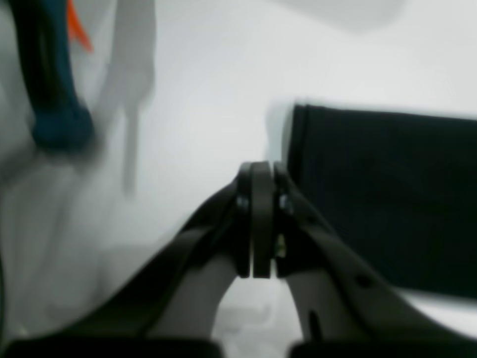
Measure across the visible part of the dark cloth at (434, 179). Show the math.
Physical size: about 14.7 cm
Endpoints: (424, 290), (440, 117)
Size in the image = sqrt((440 - 424)^2 + (290 - 117)^2) = 174 px
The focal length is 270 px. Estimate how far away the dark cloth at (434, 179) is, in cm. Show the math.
Distance from the camera = focal length * physical size / size in the image = 270 * 14.7 / 174 = 22.8 cm
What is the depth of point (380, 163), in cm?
23.3
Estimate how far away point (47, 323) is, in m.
0.250
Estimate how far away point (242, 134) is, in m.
0.246
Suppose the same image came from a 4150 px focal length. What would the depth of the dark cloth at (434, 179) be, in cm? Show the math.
Distance from the camera = focal length * physical size / size in the image = 4150 * 14.7 / 174 = 350.6 cm
